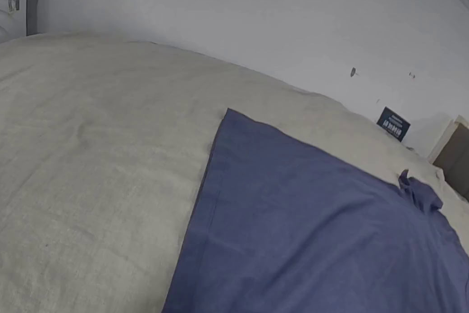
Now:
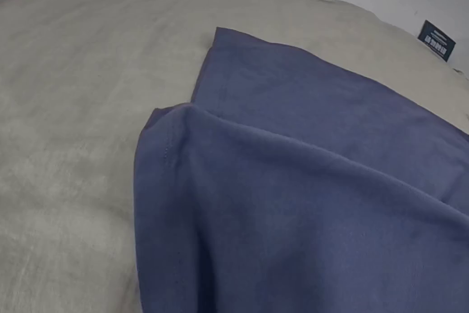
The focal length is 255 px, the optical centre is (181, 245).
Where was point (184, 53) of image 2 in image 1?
[209, 119]
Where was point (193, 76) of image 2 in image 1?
[214, 132]
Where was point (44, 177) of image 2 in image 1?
[143, 156]
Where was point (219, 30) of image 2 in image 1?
[228, 110]
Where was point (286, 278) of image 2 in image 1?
[255, 211]
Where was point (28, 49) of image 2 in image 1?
[108, 88]
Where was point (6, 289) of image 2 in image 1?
[124, 192]
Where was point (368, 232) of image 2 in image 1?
[296, 206]
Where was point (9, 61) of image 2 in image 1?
[96, 92]
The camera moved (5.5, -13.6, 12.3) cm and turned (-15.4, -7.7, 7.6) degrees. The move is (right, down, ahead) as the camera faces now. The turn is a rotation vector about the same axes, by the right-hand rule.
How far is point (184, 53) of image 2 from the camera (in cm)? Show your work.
Same point in image 1: (209, 119)
Lens distortion: too large to triangulate
Depth ≈ 18.9 cm
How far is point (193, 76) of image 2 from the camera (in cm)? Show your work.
Same point in image 1: (214, 132)
Lens distortion: too large to triangulate
Depth ≈ 17.5 cm
